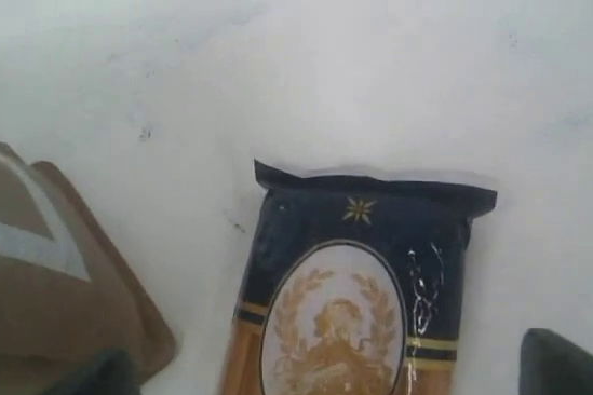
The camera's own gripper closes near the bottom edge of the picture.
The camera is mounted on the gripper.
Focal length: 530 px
Tell me if the tool tip is pointed at the brown pouch with no more than 4 cm of miss.
nope

